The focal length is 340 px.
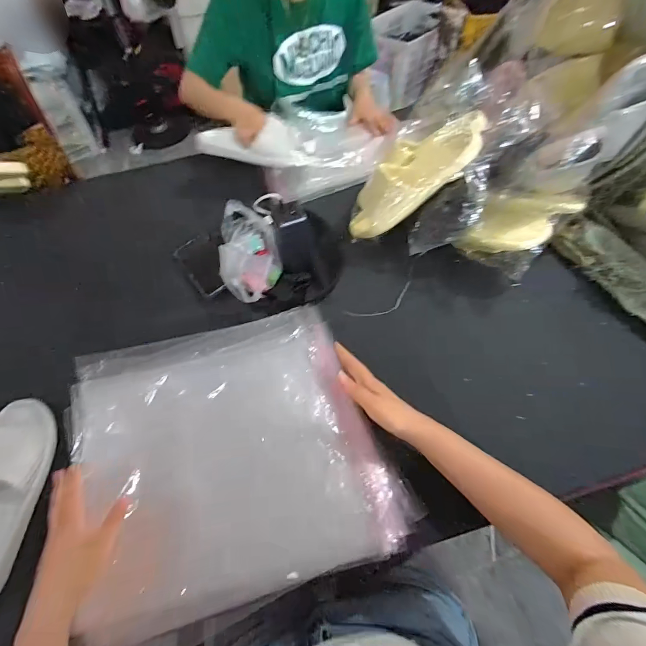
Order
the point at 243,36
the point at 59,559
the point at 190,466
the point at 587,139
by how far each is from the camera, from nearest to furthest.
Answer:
the point at 59,559, the point at 190,466, the point at 587,139, the point at 243,36

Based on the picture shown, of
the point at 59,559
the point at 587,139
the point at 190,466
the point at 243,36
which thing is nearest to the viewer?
the point at 59,559

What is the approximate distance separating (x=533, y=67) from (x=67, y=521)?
3.703 ft

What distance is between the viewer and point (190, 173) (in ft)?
2.836

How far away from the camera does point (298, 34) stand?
38.56 inches

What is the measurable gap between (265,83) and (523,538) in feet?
3.888

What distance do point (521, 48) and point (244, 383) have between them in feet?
3.164

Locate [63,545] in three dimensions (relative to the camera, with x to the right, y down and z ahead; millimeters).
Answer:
(-283, 243, 329)

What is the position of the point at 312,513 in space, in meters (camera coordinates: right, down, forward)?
(-0.015, 0.234, 0.400)

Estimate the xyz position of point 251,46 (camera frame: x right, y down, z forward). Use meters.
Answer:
(-0.206, -0.761, 0.953)

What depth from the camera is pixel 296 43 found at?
981mm

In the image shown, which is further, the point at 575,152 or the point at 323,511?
the point at 575,152

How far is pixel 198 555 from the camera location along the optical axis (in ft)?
1.201

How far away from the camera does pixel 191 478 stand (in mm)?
417

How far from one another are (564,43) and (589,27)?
1.46 inches

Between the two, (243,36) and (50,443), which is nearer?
(50,443)

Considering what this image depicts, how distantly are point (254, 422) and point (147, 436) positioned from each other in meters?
0.148

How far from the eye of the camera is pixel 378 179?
0.650 meters

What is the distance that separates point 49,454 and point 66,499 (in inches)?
4.84

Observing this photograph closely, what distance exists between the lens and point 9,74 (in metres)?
1.087

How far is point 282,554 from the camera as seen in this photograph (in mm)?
373

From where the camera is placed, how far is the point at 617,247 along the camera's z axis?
2.092 ft
